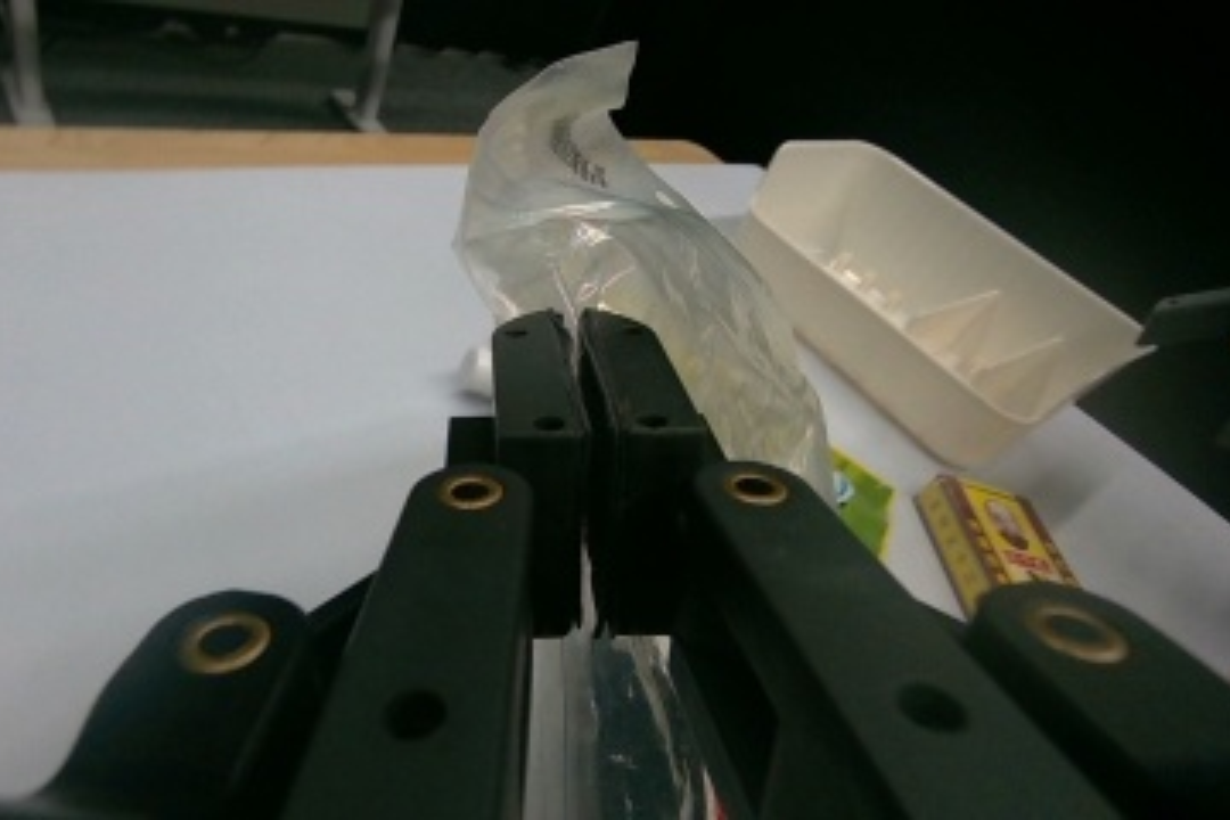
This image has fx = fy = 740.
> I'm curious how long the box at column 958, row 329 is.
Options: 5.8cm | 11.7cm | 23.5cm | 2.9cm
23.5cm
